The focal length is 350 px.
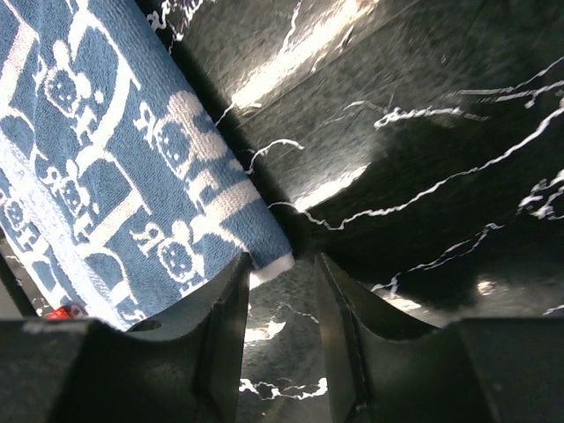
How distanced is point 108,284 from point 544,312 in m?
0.230

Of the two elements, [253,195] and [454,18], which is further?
[253,195]

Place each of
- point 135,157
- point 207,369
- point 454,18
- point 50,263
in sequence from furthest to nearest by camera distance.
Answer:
point 50,263
point 135,157
point 454,18
point 207,369

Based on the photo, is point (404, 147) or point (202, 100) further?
point (202, 100)

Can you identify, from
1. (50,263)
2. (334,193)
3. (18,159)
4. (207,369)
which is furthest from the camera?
(50,263)

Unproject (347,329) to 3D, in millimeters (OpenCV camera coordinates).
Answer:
(14, 26, 77)

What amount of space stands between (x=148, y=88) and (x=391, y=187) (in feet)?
0.363

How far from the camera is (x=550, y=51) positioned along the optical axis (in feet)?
0.307

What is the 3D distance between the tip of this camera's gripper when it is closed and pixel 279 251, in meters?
0.004

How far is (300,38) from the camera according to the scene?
0.126m

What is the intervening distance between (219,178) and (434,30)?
0.313 ft

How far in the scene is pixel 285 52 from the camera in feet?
0.427

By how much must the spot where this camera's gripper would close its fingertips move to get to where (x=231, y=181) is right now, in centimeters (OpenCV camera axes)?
(-2.2, -3.4, 0.0)

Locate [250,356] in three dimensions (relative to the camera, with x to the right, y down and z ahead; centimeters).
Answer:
(-2.0, 8.1, 19.7)

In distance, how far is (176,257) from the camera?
0.181 metres

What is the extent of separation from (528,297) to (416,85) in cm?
8.1

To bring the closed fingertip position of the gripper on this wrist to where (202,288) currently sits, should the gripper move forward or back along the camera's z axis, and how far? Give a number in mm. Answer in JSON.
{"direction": "back", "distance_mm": 47}

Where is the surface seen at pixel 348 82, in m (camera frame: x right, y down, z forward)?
(0.022, -0.047, 0.122)

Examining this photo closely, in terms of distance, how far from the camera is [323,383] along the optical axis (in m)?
0.176

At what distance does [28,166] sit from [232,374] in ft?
0.716

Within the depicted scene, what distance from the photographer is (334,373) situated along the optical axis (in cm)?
9.7

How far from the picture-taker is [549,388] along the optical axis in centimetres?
3.0

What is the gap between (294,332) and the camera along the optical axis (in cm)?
17.4

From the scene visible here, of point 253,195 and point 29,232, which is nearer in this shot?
point 253,195

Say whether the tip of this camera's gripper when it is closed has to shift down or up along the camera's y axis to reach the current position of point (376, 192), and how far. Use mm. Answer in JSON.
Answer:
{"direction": "up", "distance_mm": 28}

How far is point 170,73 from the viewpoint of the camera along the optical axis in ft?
0.486

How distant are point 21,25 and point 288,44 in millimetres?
159
